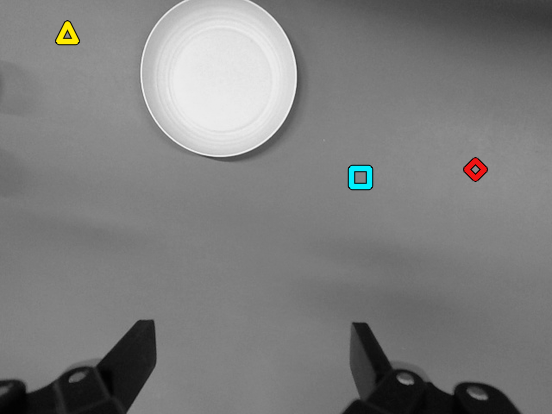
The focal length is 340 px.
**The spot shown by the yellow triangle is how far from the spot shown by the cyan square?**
49.6 cm

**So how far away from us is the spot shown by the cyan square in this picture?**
52.5 cm

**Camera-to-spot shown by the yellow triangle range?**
49.7 cm

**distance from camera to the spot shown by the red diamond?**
52.0 cm

